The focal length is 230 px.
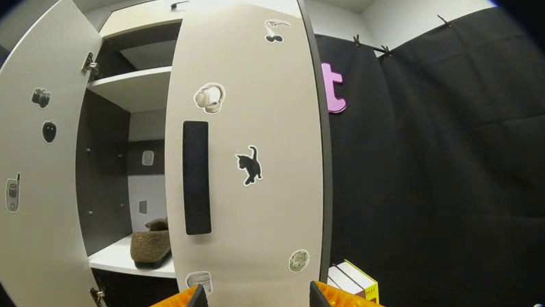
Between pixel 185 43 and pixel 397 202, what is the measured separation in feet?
3.47

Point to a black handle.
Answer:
(197, 177)

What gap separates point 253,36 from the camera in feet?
1.22

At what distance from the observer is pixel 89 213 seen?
1.190 ft

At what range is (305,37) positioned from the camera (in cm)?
42.1

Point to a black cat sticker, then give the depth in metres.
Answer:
(248,165), 0.329 metres

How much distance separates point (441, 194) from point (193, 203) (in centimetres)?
107.3

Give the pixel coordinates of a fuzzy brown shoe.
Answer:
[151,245]

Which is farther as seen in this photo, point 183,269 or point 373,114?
point 373,114

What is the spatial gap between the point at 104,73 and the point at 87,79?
8.7 cm

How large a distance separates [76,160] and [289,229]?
473 mm

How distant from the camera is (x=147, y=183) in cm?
60.6

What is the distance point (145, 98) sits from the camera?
0.54 metres

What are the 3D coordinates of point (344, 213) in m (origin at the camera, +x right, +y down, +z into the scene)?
(0.309, 0.275, 0.860)

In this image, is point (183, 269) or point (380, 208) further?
point (380, 208)

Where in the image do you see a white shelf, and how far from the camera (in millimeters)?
[124,260], 342 millimeters

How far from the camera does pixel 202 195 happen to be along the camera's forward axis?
26.6 cm

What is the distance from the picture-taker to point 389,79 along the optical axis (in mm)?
1057

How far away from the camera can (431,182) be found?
854 millimetres

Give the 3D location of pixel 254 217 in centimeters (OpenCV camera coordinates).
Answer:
(-2.6, 11.1, 32.0)

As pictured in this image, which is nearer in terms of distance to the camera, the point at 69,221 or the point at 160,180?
the point at 69,221
